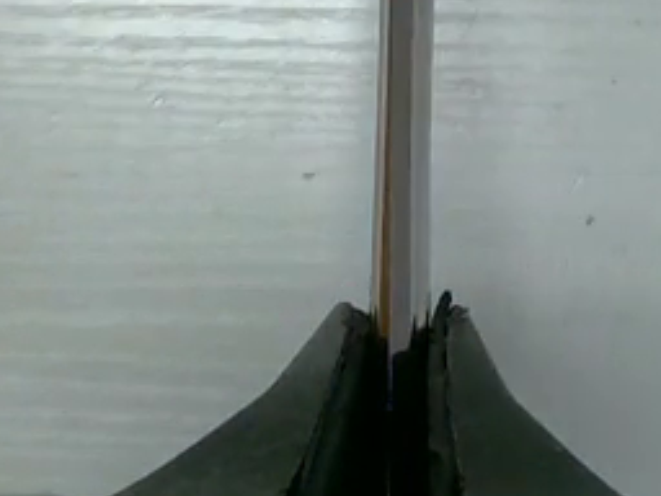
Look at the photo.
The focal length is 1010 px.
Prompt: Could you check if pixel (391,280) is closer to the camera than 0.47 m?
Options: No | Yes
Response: Yes

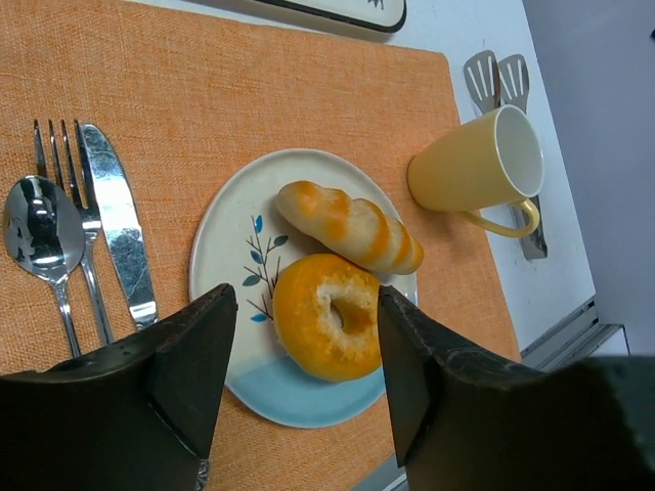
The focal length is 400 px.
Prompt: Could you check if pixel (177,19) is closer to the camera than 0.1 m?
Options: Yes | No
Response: No

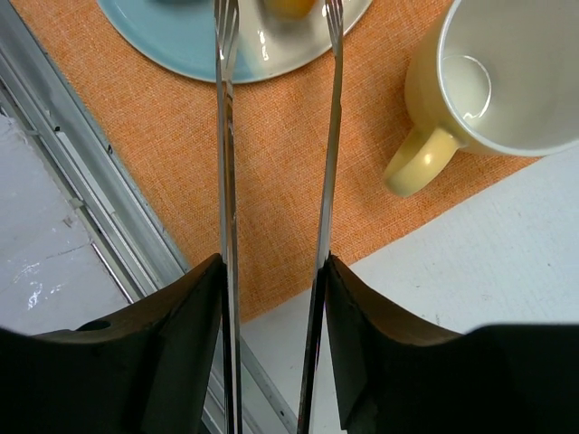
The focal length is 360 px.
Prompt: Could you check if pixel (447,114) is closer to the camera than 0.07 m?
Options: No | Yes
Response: No

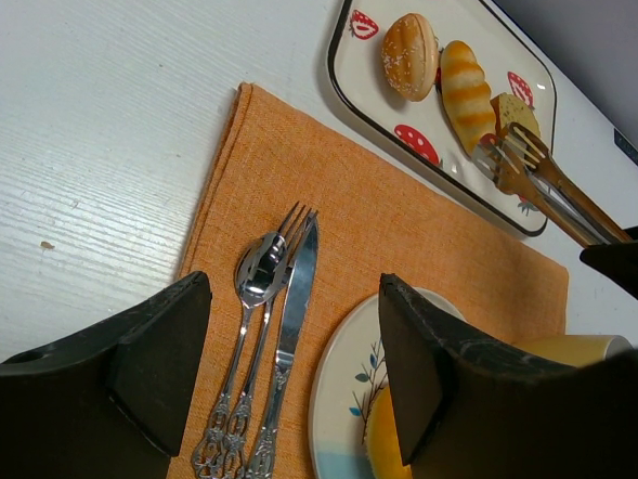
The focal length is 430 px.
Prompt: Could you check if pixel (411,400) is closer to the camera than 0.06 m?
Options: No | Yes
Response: No

